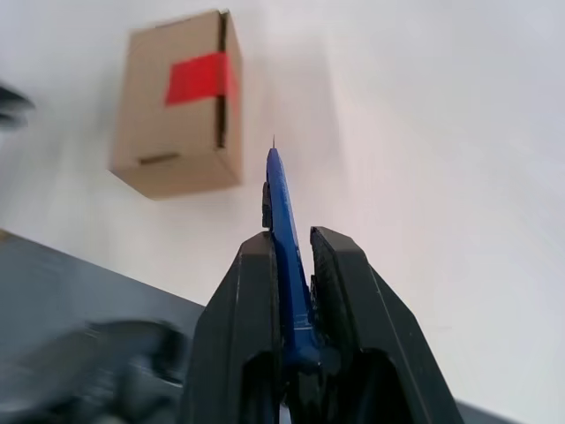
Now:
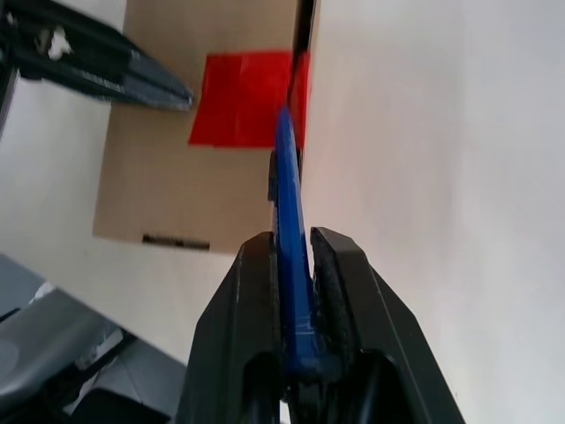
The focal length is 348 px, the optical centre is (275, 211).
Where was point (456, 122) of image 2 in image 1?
[335, 104]
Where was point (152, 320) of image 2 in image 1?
[145, 268]
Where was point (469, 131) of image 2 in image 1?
[344, 107]
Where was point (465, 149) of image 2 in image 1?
[343, 117]
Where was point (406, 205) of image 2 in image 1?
[312, 155]
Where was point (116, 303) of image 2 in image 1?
[120, 263]
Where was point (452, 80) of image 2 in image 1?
[330, 83]
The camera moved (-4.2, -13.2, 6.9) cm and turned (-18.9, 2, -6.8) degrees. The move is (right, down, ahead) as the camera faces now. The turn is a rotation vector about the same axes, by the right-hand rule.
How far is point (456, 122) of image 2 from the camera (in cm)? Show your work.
In image 1: (335, 104)
Lens distortion: small
With the camera's turn undone = (335, 104) rotated by (18.9, -2, 6.8) degrees = (354, -31)
Disparity in y = -31 - 122 = -153 px
Pixels from centre = -31 - 211 = -242 px
Depth = (focal length * move down - pixels from centre * move ahead) / disparity = (348 * (-13.2) - (-242) * 6.9) / (-153) = (-4593.6 - (-1669.8)) / (-153) = -2923.8 / (-153) = 19.1 cm
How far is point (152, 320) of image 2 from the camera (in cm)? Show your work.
In image 1: (145, 268)
Lens distortion: small
With the camera's turn undone = (145, 268) rotated by (18.9, -2, 6.8) degrees = (131, 135)
Disparity in y = 135 - 320 = -185 px
Pixels from centre = 135 - 211 = -76 px
Depth = (focal length * move down - pixels from centre * move ahead) / disparity = (348 * (-13.2) - (-76) * 6.9) / (-185) = (-4593.6 - (-524.4)) / (-185) = -4069.2 / (-185) = 22.0 cm
